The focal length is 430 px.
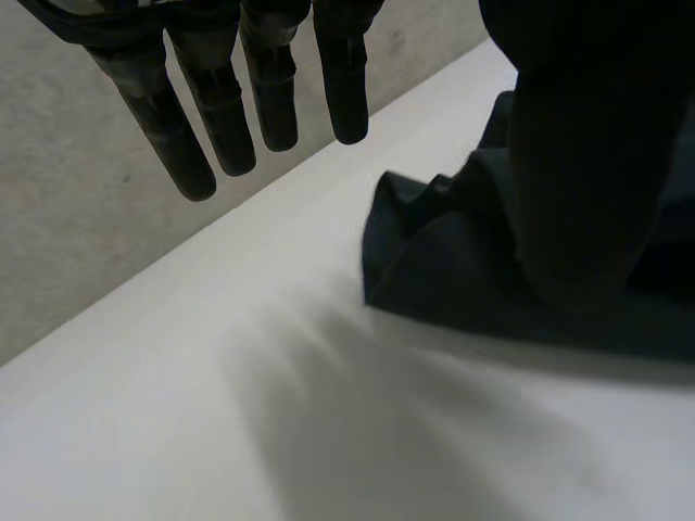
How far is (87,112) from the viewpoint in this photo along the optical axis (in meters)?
0.468

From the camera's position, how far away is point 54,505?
10.75 inches

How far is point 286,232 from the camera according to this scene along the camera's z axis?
440mm

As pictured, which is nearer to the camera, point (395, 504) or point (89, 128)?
point (395, 504)

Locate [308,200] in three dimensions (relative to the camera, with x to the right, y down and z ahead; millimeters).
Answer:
(-45, -72, 481)

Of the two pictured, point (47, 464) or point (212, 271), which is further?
point (212, 271)

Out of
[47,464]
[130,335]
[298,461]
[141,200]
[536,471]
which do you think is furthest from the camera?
[141,200]

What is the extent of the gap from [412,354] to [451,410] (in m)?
0.045

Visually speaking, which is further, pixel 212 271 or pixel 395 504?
pixel 212 271

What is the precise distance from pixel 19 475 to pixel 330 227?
1.022 feet

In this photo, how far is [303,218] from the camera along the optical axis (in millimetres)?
450

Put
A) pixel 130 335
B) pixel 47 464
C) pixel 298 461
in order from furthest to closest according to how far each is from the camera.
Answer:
pixel 130 335, pixel 47 464, pixel 298 461

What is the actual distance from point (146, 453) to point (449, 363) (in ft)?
0.669

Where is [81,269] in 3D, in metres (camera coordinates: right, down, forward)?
(-0.318, 0.007, 0.505)

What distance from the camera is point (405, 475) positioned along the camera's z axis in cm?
19.3

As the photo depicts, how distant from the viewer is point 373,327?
278mm

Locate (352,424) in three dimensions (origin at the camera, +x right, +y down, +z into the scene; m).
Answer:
(0.002, 0.086, 0.227)

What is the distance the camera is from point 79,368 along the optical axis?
0.404 meters

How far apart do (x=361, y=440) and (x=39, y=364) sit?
40.8 centimetres

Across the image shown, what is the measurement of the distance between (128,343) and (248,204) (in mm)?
233

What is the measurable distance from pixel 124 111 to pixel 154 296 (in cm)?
21.8

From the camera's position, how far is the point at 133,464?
27.3 cm

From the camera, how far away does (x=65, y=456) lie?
0.307 meters
